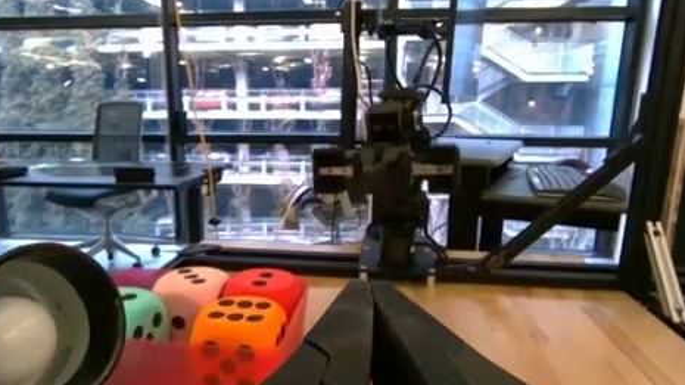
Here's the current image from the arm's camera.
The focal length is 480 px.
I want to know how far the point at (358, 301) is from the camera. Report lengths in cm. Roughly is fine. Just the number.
9
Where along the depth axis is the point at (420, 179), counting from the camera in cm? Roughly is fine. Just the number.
63
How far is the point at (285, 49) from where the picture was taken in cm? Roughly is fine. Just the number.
249
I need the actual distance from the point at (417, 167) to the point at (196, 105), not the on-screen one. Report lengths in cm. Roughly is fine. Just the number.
220
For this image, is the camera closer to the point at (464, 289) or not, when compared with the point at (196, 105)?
yes
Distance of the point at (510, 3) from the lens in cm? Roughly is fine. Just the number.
238
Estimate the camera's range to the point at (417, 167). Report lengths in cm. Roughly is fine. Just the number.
61
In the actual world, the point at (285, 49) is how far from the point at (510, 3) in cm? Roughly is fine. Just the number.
112
